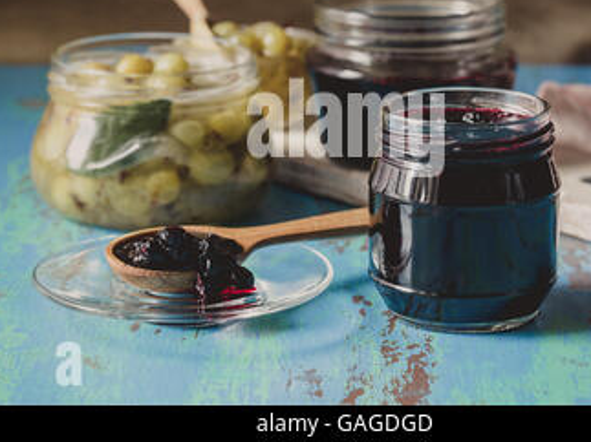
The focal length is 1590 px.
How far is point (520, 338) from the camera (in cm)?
69.1
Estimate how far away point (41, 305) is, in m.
0.725
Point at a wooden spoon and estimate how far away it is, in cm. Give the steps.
Position in the image: (236, 234)
Opposite edges: (114, 271), (368, 214)
Size in pixels = sqrt((368 - 114)**2 + (271 - 214)**2) = 260 px
Physical size ~ 12.2 cm
Distance from the camera = focal length * physical size / size in pixels = 1590 * 12.2 / 260 = 74.6 cm
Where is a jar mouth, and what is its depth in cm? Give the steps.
Position in the image: (152, 46)
Opposite edges: (52, 63), (257, 68)
Size in pixels = sqrt((257 - 52)**2 + (68 - 63)**2) = 205 px
Physical size ~ 10.5 cm
Distance from the camera = focal length * physical size / size in pixels = 1590 * 10.5 / 205 = 81.4 cm
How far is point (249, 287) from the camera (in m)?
0.719
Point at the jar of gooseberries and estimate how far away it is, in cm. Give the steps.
Position in the image: (149, 132)
Opposite edges: (33, 139), (249, 126)
Size in pixels = sqrt((249 - 33)**2 + (139 - 126)**2) = 216 px
Physical size ~ 10.8 cm
Distance from the camera = focal length * physical size / size in pixels = 1590 * 10.8 / 216 = 79.5 cm
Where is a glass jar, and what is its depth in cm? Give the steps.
Position in the image: (465, 209)
Opposite edges: (460, 329), (471, 88)
Size in pixels = sqrt((471 - 460)**2 + (329 - 88)**2) = 241 px
Physical size ~ 10.3 cm
Distance from the camera = focal length * physical size / size in pixels = 1590 * 10.3 / 241 = 68.0 cm
